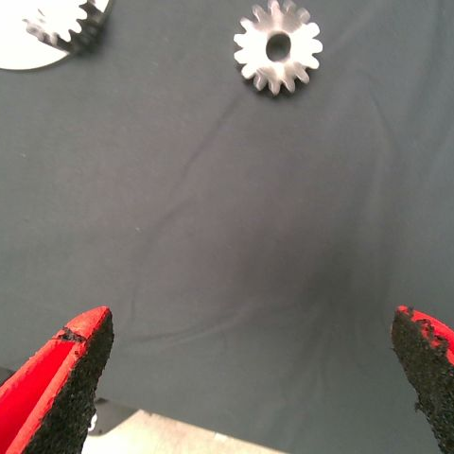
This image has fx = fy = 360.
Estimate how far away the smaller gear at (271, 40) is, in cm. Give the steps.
Real span ≈ 4.6 cm
Endpoints: (249, 20), (308, 74)
Span in the image = √((308 - 249)² + (74 - 20)²) = 80 px
Distance = focal length × real span / span in the image = 360 × 4.6 / 80 = 20.7 cm
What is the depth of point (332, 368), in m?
0.297
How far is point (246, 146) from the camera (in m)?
0.254
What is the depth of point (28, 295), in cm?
28.2
